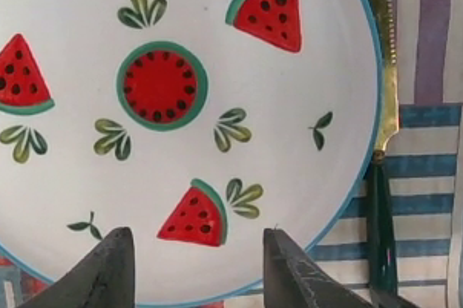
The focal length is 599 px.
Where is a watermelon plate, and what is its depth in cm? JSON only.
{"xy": [155, 75], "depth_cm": 27.7}
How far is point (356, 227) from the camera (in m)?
0.31
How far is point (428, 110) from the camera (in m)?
0.29
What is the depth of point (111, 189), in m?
0.29
